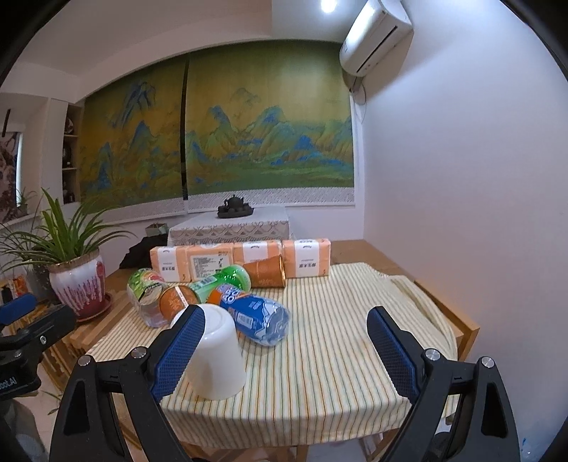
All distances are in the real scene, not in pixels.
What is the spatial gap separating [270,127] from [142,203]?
135.8 cm

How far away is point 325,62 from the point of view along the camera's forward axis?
56.71 inches

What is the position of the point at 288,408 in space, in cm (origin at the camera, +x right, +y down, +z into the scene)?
(0.3, 17.4, 19.1)

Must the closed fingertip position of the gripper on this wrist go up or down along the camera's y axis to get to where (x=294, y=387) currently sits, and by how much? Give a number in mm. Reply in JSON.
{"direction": "down", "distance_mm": 129}

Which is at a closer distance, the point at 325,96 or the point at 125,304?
the point at 125,304

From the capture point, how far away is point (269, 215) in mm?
1351

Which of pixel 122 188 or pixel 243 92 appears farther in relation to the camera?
pixel 122 188

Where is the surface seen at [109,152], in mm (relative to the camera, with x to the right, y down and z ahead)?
(-1807, -971, 1554)

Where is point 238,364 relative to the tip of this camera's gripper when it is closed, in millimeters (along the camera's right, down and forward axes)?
(-53, 92, 84)

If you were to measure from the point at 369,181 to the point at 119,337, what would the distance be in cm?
186.0

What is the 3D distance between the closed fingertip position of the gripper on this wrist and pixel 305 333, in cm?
21.7

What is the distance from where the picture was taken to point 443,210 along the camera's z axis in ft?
2.766

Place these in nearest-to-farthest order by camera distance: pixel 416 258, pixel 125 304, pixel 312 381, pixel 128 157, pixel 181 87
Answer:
pixel 312 381 → pixel 125 304 → pixel 416 258 → pixel 181 87 → pixel 128 157

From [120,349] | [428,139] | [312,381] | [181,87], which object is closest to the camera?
[312,381]

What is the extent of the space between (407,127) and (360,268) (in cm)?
103.7

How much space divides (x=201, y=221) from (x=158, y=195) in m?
0.798

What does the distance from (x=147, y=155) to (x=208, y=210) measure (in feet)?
2.730

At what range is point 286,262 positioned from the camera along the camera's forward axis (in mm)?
501

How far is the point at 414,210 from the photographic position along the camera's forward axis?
3.612 feet

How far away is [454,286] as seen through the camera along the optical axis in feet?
2.556

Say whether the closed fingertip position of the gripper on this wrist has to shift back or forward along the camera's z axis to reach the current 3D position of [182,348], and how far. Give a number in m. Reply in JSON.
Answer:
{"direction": "back", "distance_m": 0.047}

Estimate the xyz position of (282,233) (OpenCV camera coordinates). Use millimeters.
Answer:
(-13, -71, 1158)

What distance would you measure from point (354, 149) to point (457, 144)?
1129 mm

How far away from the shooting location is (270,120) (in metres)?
1.612

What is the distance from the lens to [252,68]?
144.5 centimetres

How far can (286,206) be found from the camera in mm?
1833
